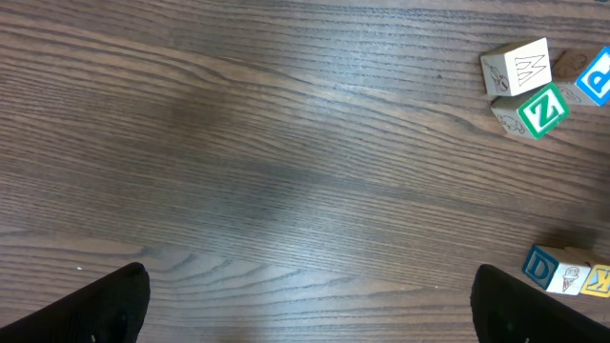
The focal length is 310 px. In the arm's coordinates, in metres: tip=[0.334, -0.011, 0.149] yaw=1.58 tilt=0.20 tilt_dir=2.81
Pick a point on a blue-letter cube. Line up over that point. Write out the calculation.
Blue-letter cube: pixel (543, 267)
Where the gripper would land: (291, 162)
Gap right in the picture ≈ 0.220 m
Gap up in the picture ≈ -0.092 m
Picture right, in the arm's axes = (cos(yaw), sin(yaw)) = (cos(1.58), sin(1.58)) = (-0.009, 1.000)
Picture up, in the arm's axes = (-sin(yaw), cos(yaw)) = (-1.000, -0.009)
Move = gap right × picture right + gap up × picture up = 0.220 × (-0.009, 1.000) + (-0.092) × (-1.000, -0.009) = (0.090, 0.221) m
New position = tip + move = (0.334, -0.011) + (0.090, 0.221) = (0.424, 0.210) m
Length of the move = √(0.090² + 0.221²) = 0.239 m
Lined up before moving (within 0.02 m)? 0.239 ≥ 0.02, so no
